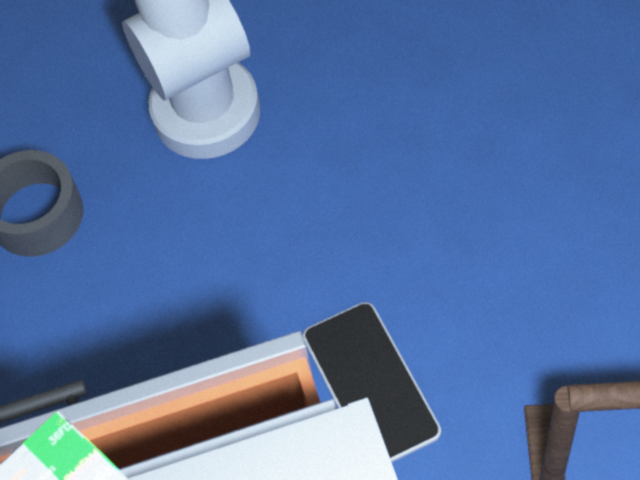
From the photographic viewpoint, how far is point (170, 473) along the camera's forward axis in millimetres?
702

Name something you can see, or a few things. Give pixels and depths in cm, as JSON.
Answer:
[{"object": "phone", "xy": [374, 374], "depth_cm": 127.7}]

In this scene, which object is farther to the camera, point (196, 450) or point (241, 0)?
point (241, 0)

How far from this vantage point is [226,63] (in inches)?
52.03

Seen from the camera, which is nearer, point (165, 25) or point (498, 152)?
point (165, 25)

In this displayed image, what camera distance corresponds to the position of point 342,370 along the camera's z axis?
1.28 meters

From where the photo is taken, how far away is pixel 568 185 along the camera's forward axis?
1.37 metres

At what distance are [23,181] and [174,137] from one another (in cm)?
16.7

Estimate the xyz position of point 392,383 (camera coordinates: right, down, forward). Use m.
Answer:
(0.069, 0.136, 1.272)

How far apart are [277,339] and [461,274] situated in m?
0.50

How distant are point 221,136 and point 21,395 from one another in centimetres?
33.1

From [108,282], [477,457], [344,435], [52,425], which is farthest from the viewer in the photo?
[108,282]

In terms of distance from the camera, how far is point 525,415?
124.3 centimetres

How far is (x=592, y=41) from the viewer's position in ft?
4.76

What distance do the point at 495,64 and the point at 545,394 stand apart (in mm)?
382

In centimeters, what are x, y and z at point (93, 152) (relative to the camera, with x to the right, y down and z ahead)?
(-24.2, -9.3, 143.5)

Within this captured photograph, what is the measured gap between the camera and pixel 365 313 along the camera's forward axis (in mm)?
1309

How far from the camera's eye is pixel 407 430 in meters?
1.25
